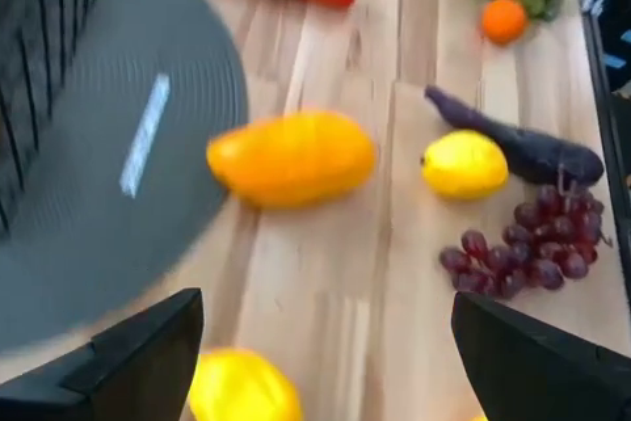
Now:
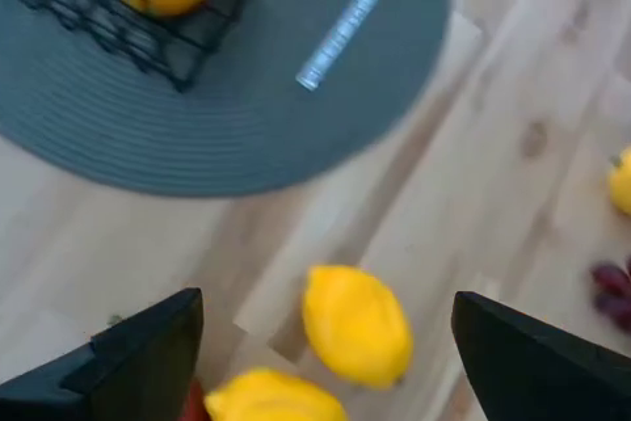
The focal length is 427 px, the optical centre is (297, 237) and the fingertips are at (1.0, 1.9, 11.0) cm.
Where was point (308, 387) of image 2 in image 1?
out of view
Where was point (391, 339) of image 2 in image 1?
[275, 407]
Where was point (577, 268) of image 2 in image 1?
[429, 258]
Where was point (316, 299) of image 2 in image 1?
[197, 398]
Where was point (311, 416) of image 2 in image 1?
out of view
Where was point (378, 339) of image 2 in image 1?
[263, 412]
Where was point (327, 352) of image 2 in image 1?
out of view
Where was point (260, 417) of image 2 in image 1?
out of view
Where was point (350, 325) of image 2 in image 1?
[234, 411]
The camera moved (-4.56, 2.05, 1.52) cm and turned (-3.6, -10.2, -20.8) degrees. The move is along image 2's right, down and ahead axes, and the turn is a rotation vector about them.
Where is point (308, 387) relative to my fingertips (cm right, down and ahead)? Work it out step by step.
In image 1: out of view, so can't triangulate
Depth ≈ 20.7 cm
Right of the camera = (x - centre x) · depth / focal length = (308 - 297) · 20.7 / 427 = 0.5 cm
Down from the camera = (y - centre y) · depth / focal length = (387 - 237) · 20.7 / 427 = 7.3 cm
Offset = (right, down, depth) - fingertips = (0.5, 7.3, 20.7) - (1.0, 1.9, 11.0) = (-0.5, 5.4, 9.7) cm
If I closed now, would that point be between the fingertips? no
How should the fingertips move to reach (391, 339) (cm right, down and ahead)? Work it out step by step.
In image 1: (275, 407)
Lens distortion: small
Without the rotation = (275, 407) rotated by (3.6, 10.2, 20.8) degrees = (296, 372)
Shift in x = 296 - 391 = -95 px
Pixels from centre = 296 - 297 = -1 px
Depth = (focal length · move right - pixels from centre · move ahead) / shift = (427 · (-4.56) - (-1) · 1.52) / (-95) = (-1947.12 - (-1.52)) / (-95) = -1945.6 / (-95) = 20.5 cm
Right of the camera = (x - centre x) · depth / focal length = (391 - 297) · 20.5 / 427 = 4.5 cm
Down from the camera = (y - centre y) · depth / focal length = (339 - 237) · 20.5 / 427 = 4.9 cm
Offset = (right, down, depth) - fingertips = (4.5, 4.9, 20.5) - (1.0, 1.9, 11.0) = (3.5, 3.0, 9.5) cm
If I closed now, would that point be between the fingertips? no
